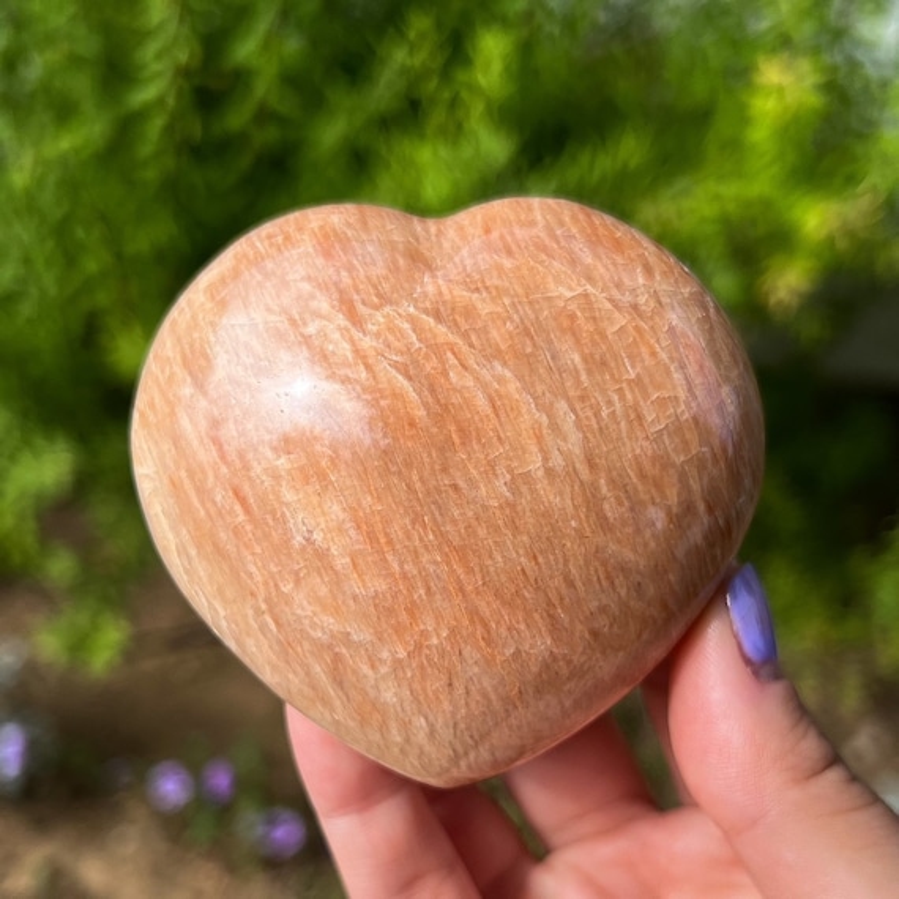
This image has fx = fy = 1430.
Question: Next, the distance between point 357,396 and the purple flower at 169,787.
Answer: Looks like 29.4 cm.

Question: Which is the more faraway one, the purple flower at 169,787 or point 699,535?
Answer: The purple flower at 169,787 is further away.

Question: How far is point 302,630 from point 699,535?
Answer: Roughly 10.2 cm.

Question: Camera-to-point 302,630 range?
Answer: Somewhere near 35.5 cm.

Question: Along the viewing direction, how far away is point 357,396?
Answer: The camera is 35.0 cm from point 357,396.

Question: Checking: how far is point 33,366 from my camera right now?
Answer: Roughly 53.0 cm from the viewpoint.

